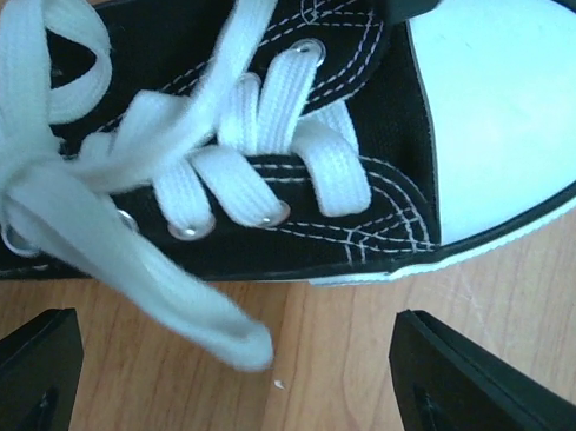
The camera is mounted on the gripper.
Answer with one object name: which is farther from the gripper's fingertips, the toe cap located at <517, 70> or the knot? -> toe cap
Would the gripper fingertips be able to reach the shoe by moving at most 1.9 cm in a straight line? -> no
